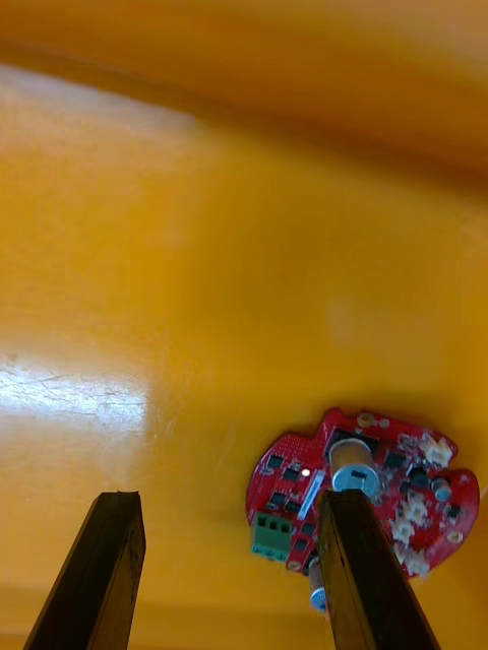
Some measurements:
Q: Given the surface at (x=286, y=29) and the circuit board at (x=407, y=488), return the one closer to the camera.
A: the surface at (x=286, y=29)
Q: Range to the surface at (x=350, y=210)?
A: roughly 121 mm
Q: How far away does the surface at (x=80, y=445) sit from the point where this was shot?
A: roughly 153 mm
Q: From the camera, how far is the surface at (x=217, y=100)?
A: roughly 107 mm
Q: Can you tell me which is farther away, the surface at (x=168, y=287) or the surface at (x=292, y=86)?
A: the surface at (x=168, y=287)
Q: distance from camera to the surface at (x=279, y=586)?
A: roughly 194 mm
